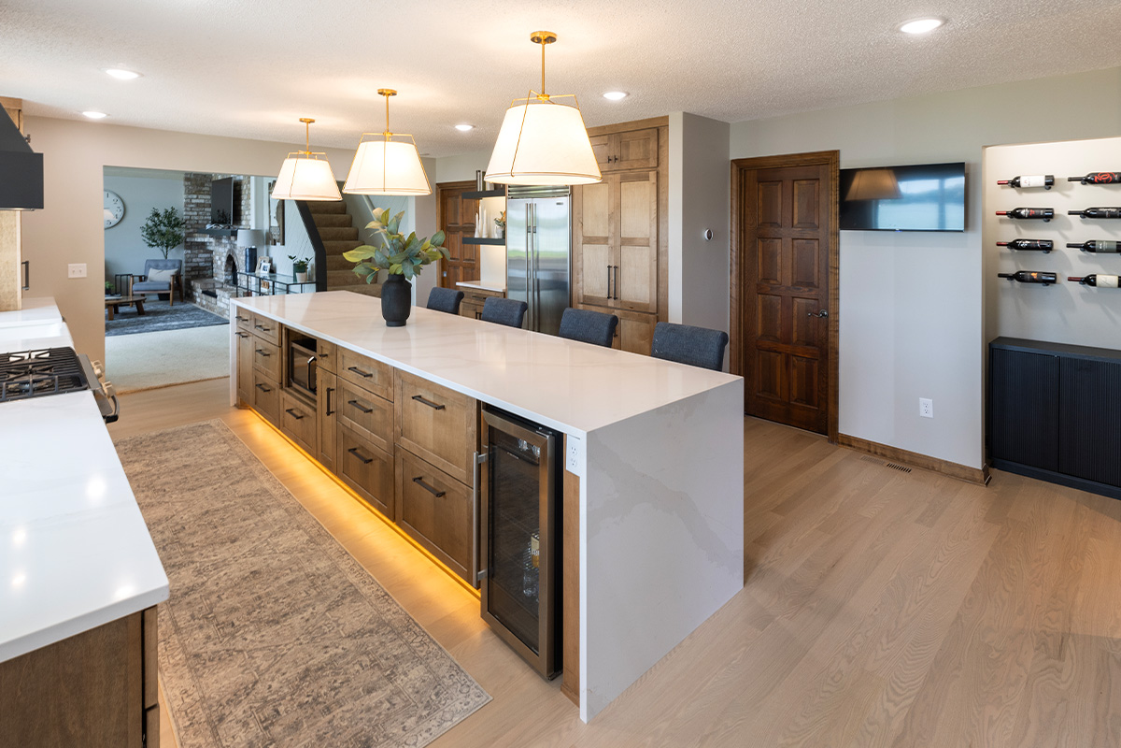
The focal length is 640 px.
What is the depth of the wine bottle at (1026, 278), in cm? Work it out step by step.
Edge pixels: (997, 275), (1057, 279)
Real size: about 36.5 cm
Size in pixels = sqrt((1057 - 997)^2 + (279 - 275)^2) = 60 px
Depth = focal length * real size / size in pixels = 640 * 36.5 / 60 = 389.3 cm
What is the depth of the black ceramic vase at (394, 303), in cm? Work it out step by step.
Edge pixels: (396, 274), (396, 326)
Real size: about 30.6 cm
Size in pixels = 326 - 274 = 52 px
Depth = focal length * real size / size in pixels = 640 * 30.6 / 52 = 376.6 cm
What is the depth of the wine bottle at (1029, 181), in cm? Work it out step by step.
Edge pixels: (996, 181), (1054, 181)
Real size: about 34.6 cm
Size in pixels = 1054 - 996 = 58 px
Depth = focal length * real size / size in pixels = 640 * 34.6 / 58 = 381.8 cm
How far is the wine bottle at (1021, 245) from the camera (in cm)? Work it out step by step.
Edge pixels: (995, 243), (1053, 246)
Real size: about 34.5 cm
Size in pixels = sqrt((1053 - 995)^2 + (246 - 243)^2) = 58 px
Depth = focal length * real size / size in pixels = 640 * 34.5 / 58 = 380.7 cm
